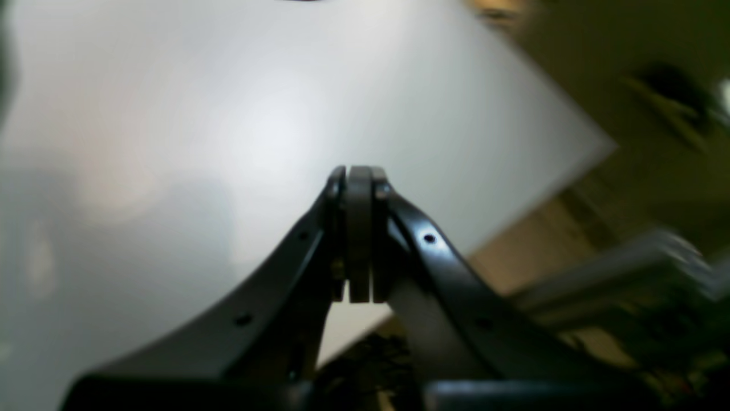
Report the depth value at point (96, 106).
227 millimetres.
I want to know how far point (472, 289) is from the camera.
66 millimetres.
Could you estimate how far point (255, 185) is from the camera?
256 millimetres.
